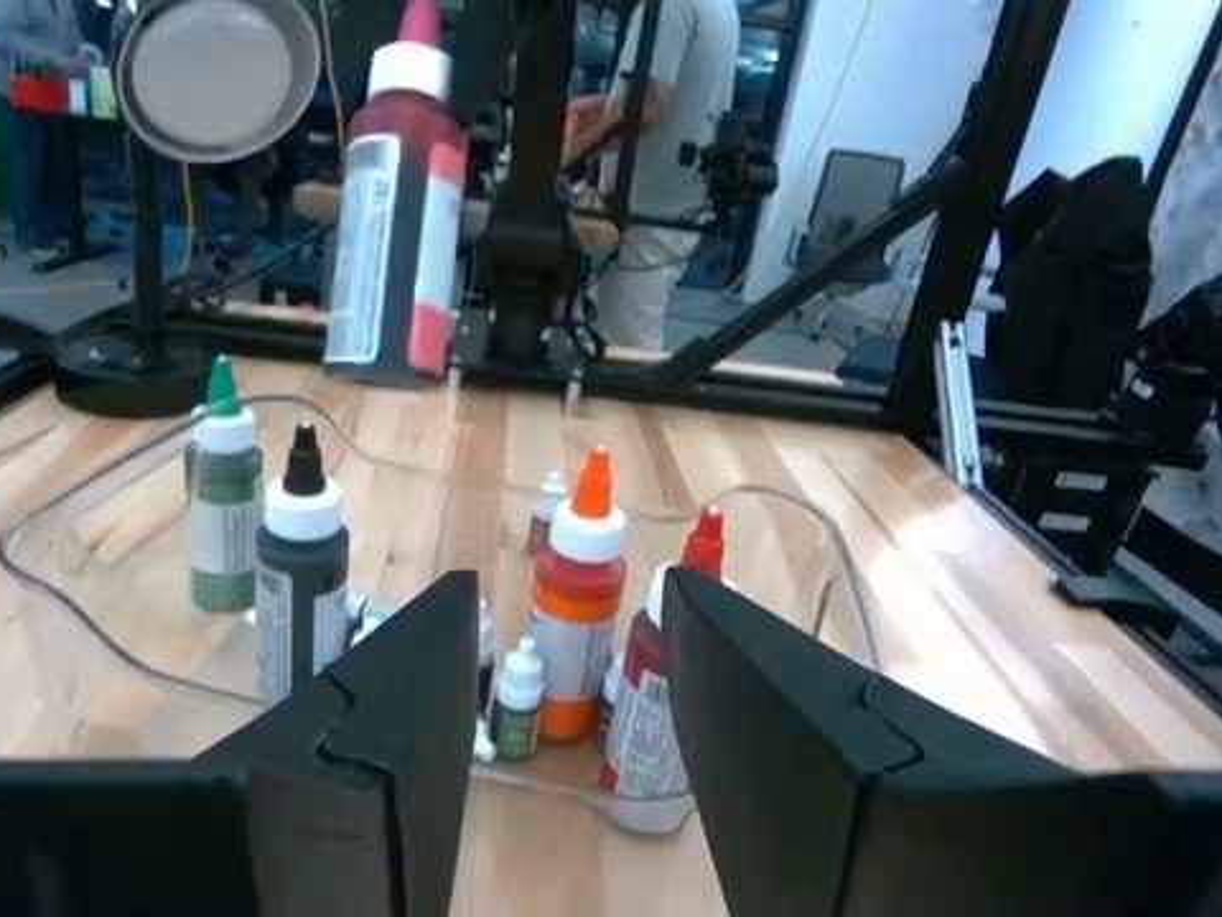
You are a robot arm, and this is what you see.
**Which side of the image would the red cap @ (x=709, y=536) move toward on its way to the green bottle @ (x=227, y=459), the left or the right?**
left

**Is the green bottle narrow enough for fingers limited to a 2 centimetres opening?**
nope

